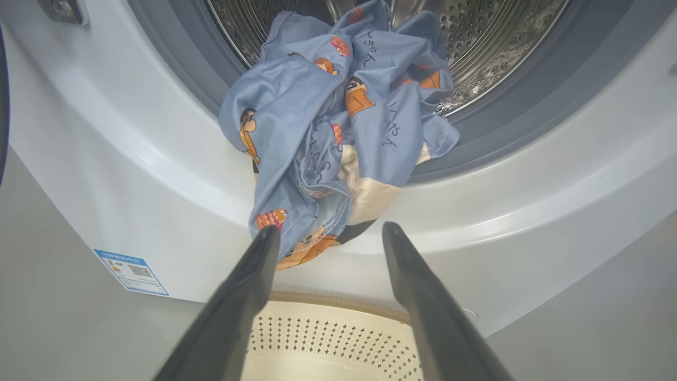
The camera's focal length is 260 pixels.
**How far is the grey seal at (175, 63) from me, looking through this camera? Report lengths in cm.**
roughly 15.9 centimeters

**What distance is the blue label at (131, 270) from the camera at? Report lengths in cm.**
roughly 31.0 centimeters

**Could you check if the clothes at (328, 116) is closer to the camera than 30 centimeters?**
yes

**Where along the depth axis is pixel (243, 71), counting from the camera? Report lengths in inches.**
roughly 8.3 inches

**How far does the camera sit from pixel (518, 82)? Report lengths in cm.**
roughly 18.7 centimeters

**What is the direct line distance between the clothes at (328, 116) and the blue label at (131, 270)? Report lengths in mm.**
roughly 325 millimeters

